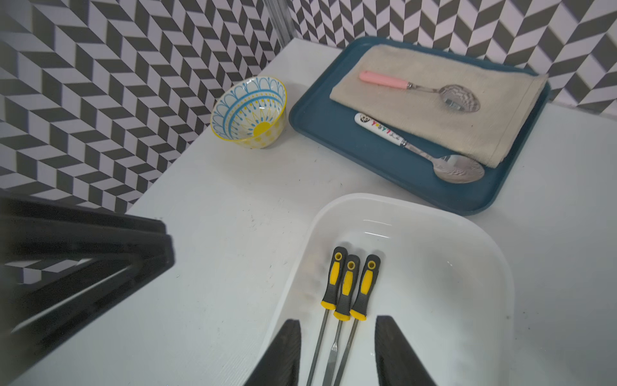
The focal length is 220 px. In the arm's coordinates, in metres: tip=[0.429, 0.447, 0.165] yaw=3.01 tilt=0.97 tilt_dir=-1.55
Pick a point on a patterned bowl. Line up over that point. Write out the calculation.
Patterned bowl: pixel (249, 113)
Going straight down, the gripper lands at: (356, 325)
Gap right in the picture ≈ -0.173 m
Gap up in the picture ≈ 0.319 m
Picture right, in the arm's axes = (cos(yaw), sin(yaw)) = (cos(3.01), sin(3.01)) = (-0.991, 0.131)
Picture up, in the arm's axes = (-sin(yaw), cos(yaw)) = (-0.131, -0.991)
Move = gap right × picture right + gap up × picture up = -0.173 × (-0.991, 0.131) + 0.319 × (-0.131, -0.991) = (0.130, -0.339) m
Target = tip + move = (0.429, 0.447) + (0.130, -0.339) = (0.559, 0.108) m
Length of the move = √(0.130² + (-0.339)²) = 0.363 m
Lined up to begin with (within 0.02 m)? 0.363 ≥ 0.02, so no
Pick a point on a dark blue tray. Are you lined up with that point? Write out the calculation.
Dark blue tray: pixel (320, 127)
Going straight down, the gripper lands at: (356, 325)
Gap right in the picture ≈ -0.039 m
Gap up in the picture ≈ 0.258 m
Picture right, in the arm's axes = (cos(yaw), sin(yaw)) = (cos(3.01), sin(3.01)) = (-0.991, 0.131)
Picture up, in the arm's axes = (-sin(yaw), cos(yaw)) = (-0.131, -0.991)
Move = gap right × picture right + gap up × picture up = -0.039 × (-0.991, 0.131) + 0.258 × (-0.131, -0.991) = (0.005, -0.261) m
Target = tip + move = (0.429, 0.447) + (0.005, -0.261) = (0.434, 0.186) m
Length of the move = √(0.005² + (-0.261)²) = 0.261 m
Lined up (within 0.02 m)? 0.261 ≥ 0.02, so no
